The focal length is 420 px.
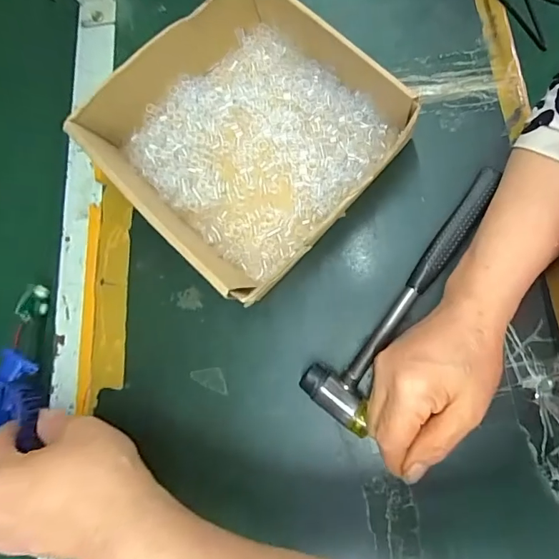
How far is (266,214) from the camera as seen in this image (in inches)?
14.65

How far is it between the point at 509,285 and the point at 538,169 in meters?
0.091

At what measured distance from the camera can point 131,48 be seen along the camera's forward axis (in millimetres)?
433

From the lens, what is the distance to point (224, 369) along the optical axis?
37.5cm

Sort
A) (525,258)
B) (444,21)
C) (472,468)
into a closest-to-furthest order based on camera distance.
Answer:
(525,258), (472,468), (444,21)

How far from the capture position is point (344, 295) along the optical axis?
14.15 inches

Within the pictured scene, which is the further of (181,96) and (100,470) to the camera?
(181,96)

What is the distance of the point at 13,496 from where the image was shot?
29.7 centimetres

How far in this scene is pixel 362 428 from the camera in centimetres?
32.9

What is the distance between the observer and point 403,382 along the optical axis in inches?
10.54

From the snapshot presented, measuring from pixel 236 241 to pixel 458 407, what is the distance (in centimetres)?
21.3

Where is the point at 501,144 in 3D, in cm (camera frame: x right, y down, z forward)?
(20.2, -12.3, 33.9)

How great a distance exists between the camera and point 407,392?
0.267 metres

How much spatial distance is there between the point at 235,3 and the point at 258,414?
13.89 inches

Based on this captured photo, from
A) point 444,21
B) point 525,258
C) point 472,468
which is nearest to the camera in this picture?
point 525,258

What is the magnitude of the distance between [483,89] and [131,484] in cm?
40.7

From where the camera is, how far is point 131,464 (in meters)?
0.315

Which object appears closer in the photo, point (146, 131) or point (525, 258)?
point (525, 258)

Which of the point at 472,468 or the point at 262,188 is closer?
the point at 472,468

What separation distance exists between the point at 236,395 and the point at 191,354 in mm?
50

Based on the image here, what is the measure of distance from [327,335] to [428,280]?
0.095 m

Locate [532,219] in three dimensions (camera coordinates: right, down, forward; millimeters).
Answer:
(188, -44, 282)

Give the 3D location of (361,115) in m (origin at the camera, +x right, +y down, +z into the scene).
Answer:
(0.072, -0.147, 0.350)
